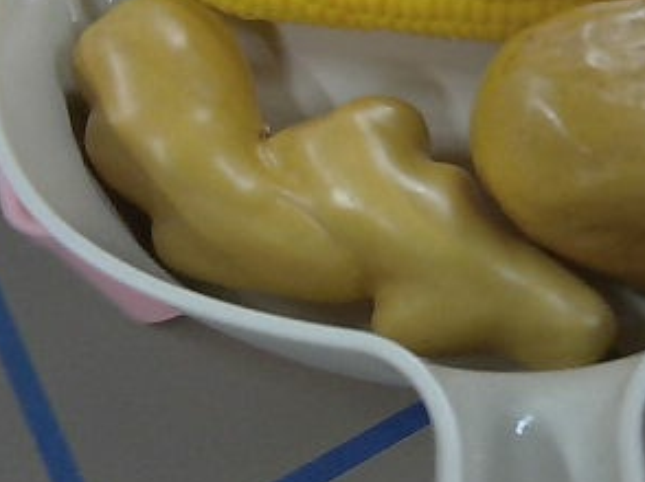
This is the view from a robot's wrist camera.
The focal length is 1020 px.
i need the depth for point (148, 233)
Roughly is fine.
203 mm
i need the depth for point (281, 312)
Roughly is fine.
197 mm
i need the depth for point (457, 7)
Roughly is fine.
187 mm
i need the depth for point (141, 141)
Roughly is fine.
192 mm
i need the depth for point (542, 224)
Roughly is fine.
175 mm
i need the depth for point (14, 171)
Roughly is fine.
186 mm
